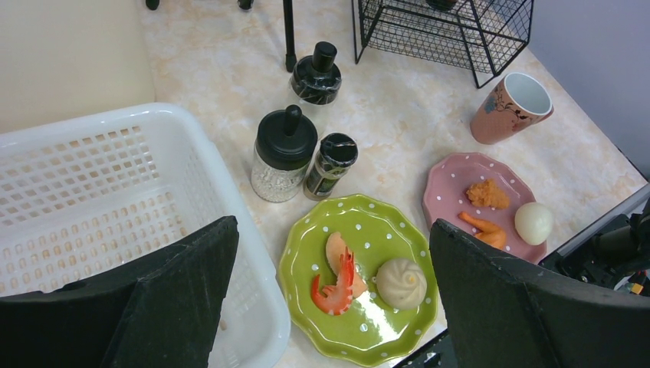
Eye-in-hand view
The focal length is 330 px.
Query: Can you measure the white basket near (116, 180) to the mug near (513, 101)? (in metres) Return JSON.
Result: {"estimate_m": 0.513}
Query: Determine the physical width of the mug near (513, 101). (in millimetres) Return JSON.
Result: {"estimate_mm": 75}
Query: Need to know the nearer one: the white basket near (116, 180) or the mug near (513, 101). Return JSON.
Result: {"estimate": "white basket"}
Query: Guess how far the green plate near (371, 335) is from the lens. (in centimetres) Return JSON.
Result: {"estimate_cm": 36.8}
